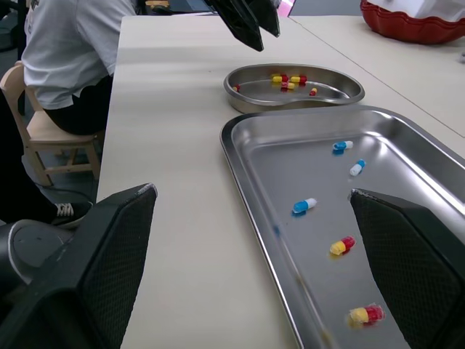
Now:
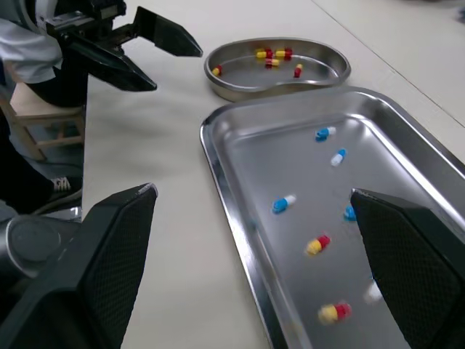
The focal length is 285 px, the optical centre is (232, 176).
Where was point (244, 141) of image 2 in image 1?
[263, 148]
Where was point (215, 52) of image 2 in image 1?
[235, 72]
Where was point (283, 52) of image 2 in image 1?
[298, 78]
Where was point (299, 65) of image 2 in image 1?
[314, 89]
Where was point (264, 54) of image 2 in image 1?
[279, 78]
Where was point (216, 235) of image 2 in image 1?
[234, 233]
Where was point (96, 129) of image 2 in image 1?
[116, 132]
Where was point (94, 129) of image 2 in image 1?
[114, 132]
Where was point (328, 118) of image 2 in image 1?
[345, 134]
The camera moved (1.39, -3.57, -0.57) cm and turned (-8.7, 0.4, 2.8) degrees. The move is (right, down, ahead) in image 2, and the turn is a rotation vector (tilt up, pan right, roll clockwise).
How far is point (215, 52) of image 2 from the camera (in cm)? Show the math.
Match in image 1: (235, 72)
Lens distortion: small
With the camera's turn undone = (235, 72) rotated by (8.7, -0.4, -2.8) degrees = (227, 20)
Parallax in y = 20 - 52 = -32 px
Pixels from centre = 20 - 176 = -156 px
Depth = (focal length × move down - pixels from centre × move ahead) / parallax = (285 × (-3.57) - (-156) × (-0.57)) / (-32) = (-1017.45 - 88.92) / (-32) = -1106.37 / (-32) = 34.6 cm
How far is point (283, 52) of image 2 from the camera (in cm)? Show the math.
Match in image 1: (298, 78)
Lens distortion: small
With the camera's turn undone = (298, 78) rotated by (8.7, -0.4, -2.8) degrees = (294, 23)
Parallax in y = 23 - 52 = -29 px
Pixels from centre = 23 - 176 = -153 px
Depth = (focal length × move down - pixels from centre × move ahead) / parallax = (285 × (-3.57) - (-153) × (-0.57)) / (-29) = (-1017.45 - 87.21) / (-29) = -1104.66 / (-29) = 38.1 cm
